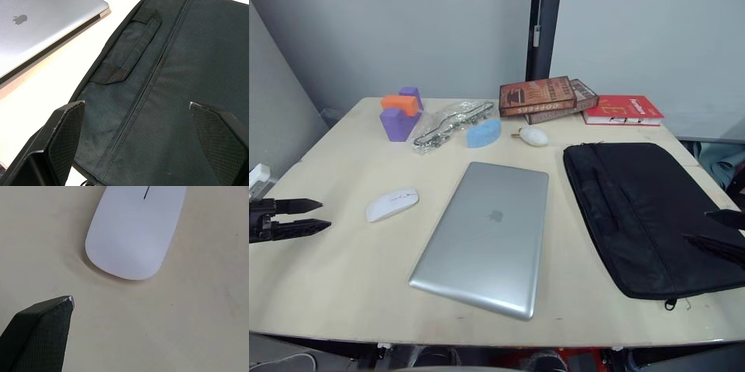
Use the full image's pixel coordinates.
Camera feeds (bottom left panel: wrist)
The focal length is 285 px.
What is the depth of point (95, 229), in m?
0.183
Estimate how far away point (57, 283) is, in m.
0.176
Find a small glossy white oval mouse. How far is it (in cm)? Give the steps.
Pixel: (136, 216)
Endpoints: (98, 203), (173, 233)
Size in pixels = √((173 − 98)² + (233 − 203)²) = 81 px
Actual size ≈ 5.5 cm
Depth = focal length × actual size / size in pixels = 285 × 5.5 / 81 = 19.4 cm
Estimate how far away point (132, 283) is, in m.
0.185
